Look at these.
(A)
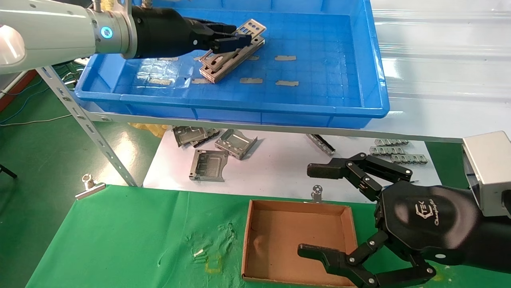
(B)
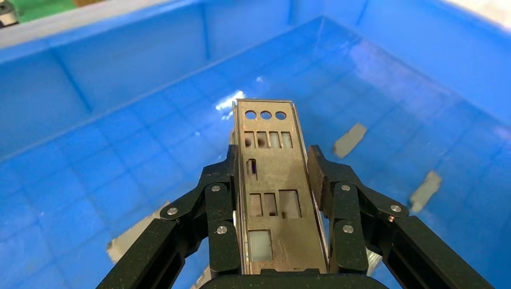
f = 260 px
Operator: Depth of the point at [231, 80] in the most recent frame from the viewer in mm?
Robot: 311 millimeters
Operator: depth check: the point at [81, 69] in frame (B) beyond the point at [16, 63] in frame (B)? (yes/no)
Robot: Yes
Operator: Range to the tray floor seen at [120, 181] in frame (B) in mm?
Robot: 225 millimeters
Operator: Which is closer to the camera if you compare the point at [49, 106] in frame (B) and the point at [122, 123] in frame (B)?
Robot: The point at [49, 106] in frame (B)
